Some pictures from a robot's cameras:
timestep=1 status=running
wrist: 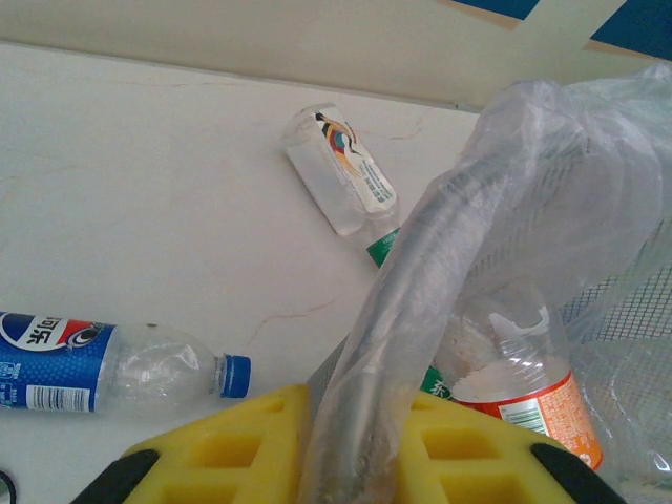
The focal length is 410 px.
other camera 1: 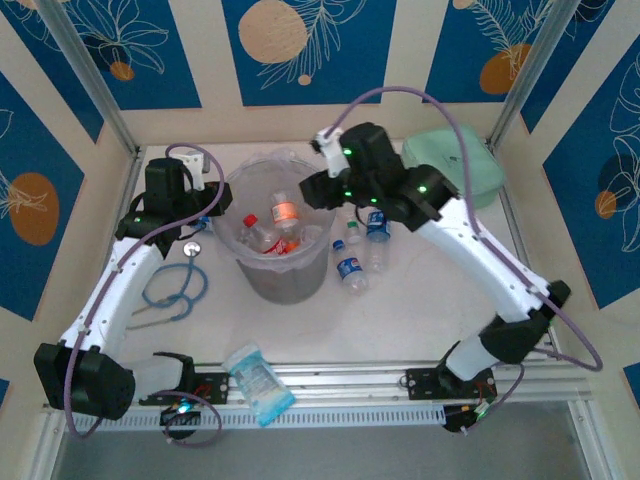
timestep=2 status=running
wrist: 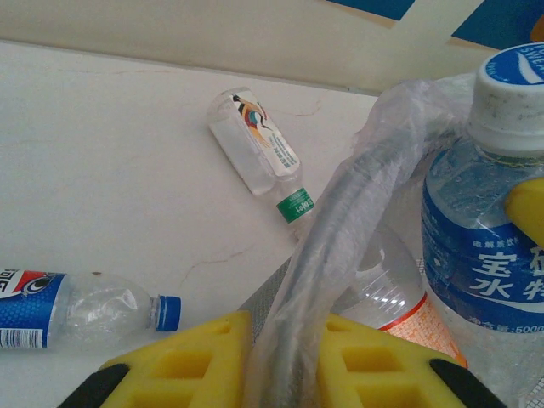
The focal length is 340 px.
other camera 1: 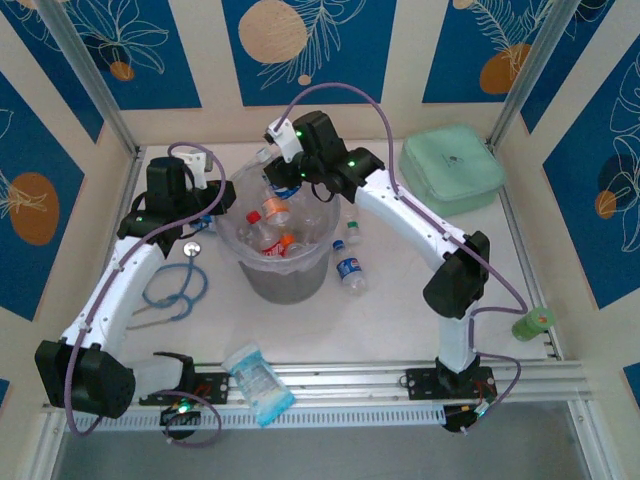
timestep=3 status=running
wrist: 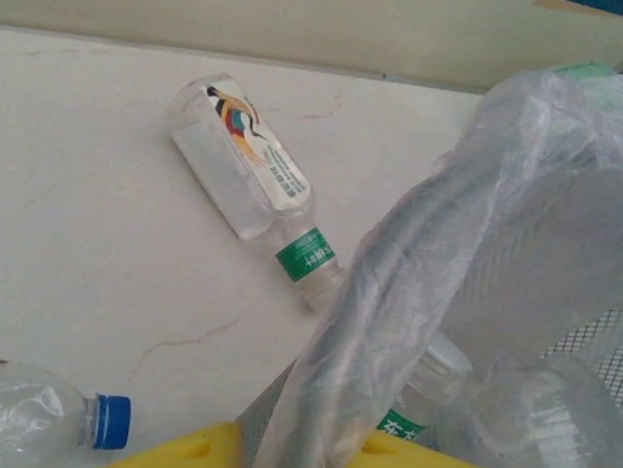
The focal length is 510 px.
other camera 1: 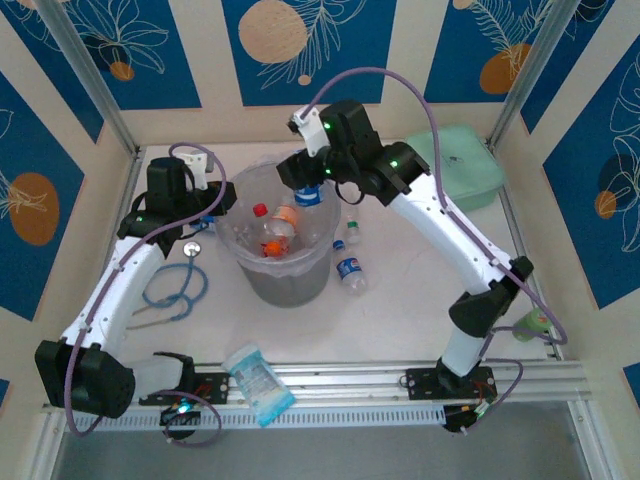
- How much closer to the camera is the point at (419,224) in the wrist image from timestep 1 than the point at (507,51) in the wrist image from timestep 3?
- 60.0 cm.
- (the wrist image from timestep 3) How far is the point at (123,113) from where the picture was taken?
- About 43.1 cm.
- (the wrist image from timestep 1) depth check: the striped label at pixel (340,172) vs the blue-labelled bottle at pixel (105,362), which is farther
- The striped label.
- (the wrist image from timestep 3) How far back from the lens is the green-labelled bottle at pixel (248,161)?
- About 38.9 cm.
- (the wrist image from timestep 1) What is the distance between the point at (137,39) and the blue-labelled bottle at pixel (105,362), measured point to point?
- About 35.8 cm.
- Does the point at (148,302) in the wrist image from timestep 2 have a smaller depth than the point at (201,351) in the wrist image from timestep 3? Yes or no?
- Yes.
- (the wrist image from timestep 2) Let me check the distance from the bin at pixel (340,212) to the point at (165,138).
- About 36.5 cm.
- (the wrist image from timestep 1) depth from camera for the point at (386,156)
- About 50.7 cm.
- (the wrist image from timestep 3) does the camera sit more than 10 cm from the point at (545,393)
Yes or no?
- Yes.
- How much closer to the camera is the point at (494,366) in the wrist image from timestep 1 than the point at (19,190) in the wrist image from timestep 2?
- 13.5 cm.
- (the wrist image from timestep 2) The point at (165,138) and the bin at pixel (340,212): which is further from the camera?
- The point at (165,138).
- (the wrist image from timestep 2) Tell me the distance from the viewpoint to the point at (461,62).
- About 65.8 cm.
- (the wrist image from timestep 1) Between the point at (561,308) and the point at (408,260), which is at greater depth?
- The point at (561,308).
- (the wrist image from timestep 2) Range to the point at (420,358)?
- About 6.4 cm.
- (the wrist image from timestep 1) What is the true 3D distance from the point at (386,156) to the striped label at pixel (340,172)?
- About 13.5 cm.
